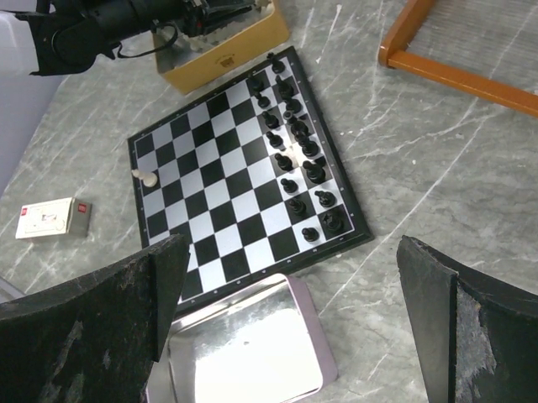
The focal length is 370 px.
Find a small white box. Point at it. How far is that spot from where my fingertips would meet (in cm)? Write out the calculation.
Where the fingertips would meet: at (291, 245), depth ~ 14.9 cm
Small white box: at (57, 217), depth ~ 52.4 cm
Ahead = object depth - fingertip depth = 52.4 - 14.9 = 37.5 cm
Right of the fingertips ~ -35.4 cm
Down from the fingertips ~ 0.7 cm
Straight-line distance = sqrt(ahead**2 + right**2 + down**2) = sqrt(37.5**2 + (-35.4)**2 + 0.7**2) = 51.6 cm
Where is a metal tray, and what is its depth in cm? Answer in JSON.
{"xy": [245, 352], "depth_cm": 40.1}
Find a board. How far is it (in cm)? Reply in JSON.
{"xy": [216, 201], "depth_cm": 45.5}
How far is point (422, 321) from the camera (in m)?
0.117
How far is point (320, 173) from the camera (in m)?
0.408
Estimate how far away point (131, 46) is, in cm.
63.1
